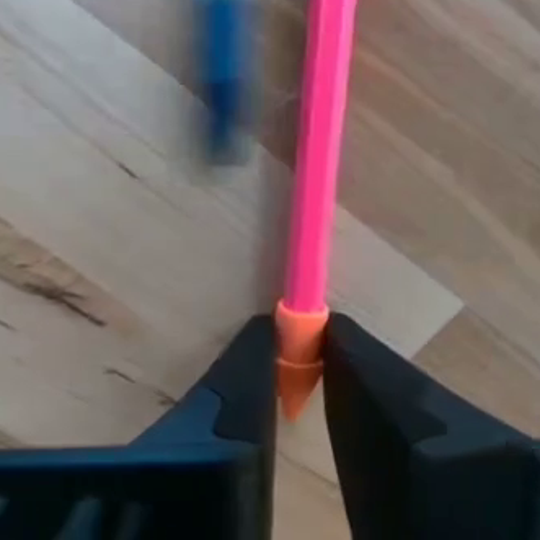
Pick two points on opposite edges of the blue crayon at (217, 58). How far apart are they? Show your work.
True size ≈ 1.0 cm
Opposite edges: (195, 59), (253, 58)
Size in pixels = √((253 − 195)² + (59 − 58)²) = 58 px
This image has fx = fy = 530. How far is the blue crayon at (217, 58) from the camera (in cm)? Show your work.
Depth = focal length × true size ÷ size in pixels = 530 × 1.0 ÷ 58 = 9.1 cm
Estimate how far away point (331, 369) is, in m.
0.095
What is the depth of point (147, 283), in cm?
11.0
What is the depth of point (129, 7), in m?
0.093
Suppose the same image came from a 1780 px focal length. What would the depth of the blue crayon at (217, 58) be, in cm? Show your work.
Depth = focal length × true size ÷ size in pixels = 1780 × 1.0 ÷ 58 = 30.7 cm
